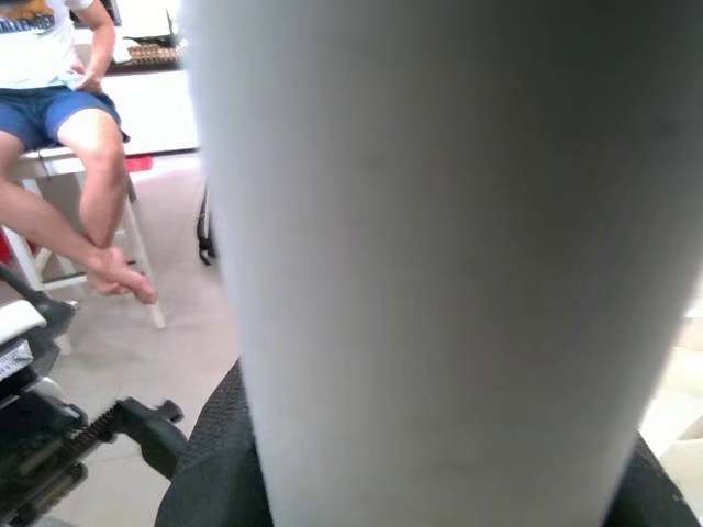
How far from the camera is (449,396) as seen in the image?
0.174ft

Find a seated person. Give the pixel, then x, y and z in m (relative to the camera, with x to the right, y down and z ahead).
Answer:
[66,133], at (-0.714, -0.311, 1.105)

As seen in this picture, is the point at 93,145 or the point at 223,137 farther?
the point at 93,145

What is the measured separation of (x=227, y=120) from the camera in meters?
0.045

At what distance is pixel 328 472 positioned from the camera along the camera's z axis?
0.061 metres

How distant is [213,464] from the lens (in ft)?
0.204

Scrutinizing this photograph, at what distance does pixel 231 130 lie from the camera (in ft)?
0.150

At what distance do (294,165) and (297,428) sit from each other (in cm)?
3.5

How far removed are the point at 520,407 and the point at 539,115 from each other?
0.034 m

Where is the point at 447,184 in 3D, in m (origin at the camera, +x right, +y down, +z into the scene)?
(0.009, -0.007, 0.043)

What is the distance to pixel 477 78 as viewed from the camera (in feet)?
0.130

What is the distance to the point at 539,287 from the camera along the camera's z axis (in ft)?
0.154

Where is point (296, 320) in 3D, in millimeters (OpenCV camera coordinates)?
(-7, 7, 52)

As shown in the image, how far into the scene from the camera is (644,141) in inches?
1.65

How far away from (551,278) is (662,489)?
0.041 m

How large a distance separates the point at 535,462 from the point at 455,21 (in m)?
0.053
